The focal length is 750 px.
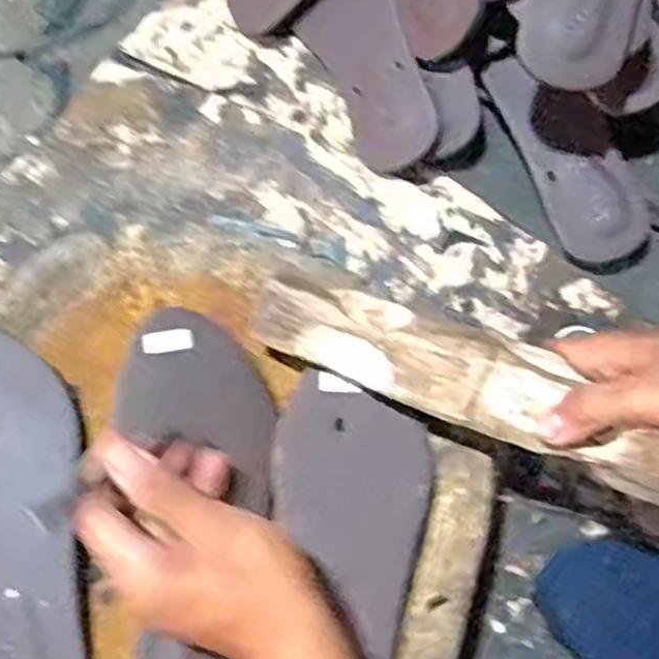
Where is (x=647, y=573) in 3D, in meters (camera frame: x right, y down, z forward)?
(0.224, 0.171, 0.530)

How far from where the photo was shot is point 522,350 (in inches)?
17.74

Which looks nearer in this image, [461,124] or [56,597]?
[56,597]

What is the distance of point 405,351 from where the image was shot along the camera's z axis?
1.454ft

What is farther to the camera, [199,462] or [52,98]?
[52,98]

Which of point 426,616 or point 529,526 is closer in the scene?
point 426,616

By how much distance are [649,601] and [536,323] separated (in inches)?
8.27

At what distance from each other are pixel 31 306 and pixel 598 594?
43.3 centimetres

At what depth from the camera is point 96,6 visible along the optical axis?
0.66 m

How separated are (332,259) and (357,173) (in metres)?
0.07

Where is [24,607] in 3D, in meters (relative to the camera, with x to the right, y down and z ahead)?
(-0.171, 0.156, 0.450)

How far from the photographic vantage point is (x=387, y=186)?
0.60 meters

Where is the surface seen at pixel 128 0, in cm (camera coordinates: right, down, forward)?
(-17.7, -29.2, 66.4)

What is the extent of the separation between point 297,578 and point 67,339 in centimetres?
23.2

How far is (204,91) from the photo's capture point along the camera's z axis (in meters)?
0.63

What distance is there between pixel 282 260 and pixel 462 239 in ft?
0.52

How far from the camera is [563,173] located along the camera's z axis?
569mm

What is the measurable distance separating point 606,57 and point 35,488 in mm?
455

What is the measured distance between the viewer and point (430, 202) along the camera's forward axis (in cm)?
59.2

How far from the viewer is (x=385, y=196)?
1.954 feet

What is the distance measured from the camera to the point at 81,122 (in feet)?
2.03

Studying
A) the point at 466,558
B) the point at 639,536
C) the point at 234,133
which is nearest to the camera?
the point at 466,558

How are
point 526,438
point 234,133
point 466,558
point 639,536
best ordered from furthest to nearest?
point 234,133
point 639,536
point 466,558
point 526,438
